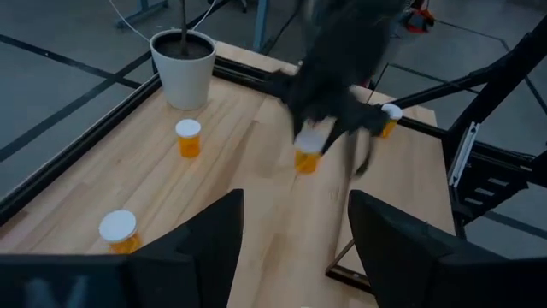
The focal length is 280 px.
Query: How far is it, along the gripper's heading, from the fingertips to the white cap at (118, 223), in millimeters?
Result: ~224 mm
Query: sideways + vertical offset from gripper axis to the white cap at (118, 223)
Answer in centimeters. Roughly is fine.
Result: Left 23 cm, down 16 cm
